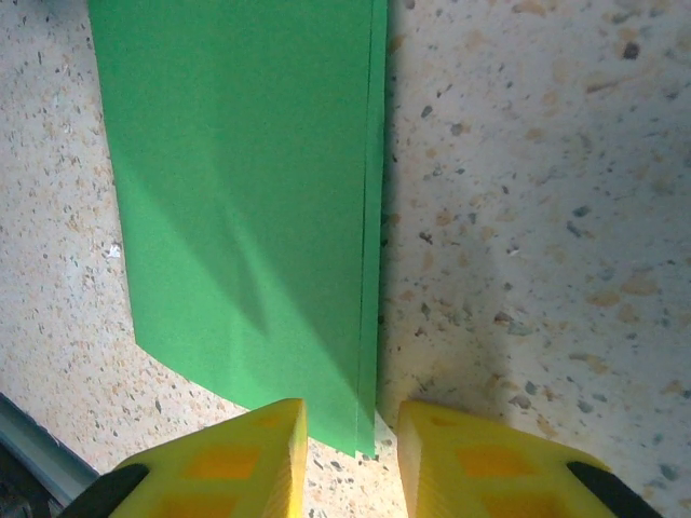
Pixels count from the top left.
What is the direct line distance between the spot at pixel (x=561, y=496) and the spot at pixel (x=218, y=28)? Answer in cm. A rough figure will do. 11
Tell me the distance from the viewpoint to the spot at pixel (x=10, y=371). Answer in cm. A rough figure will do. 26
how far between the spot at pixel (x=564, y=298) and the spot at pixel (x=10, y=371)
Answer in cm. A rough figure will do. 31
